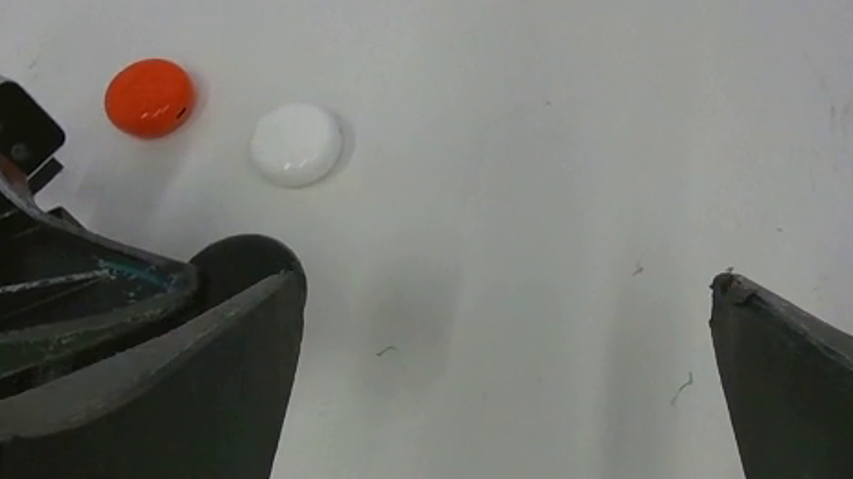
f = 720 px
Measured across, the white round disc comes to 4.9 centimetres.
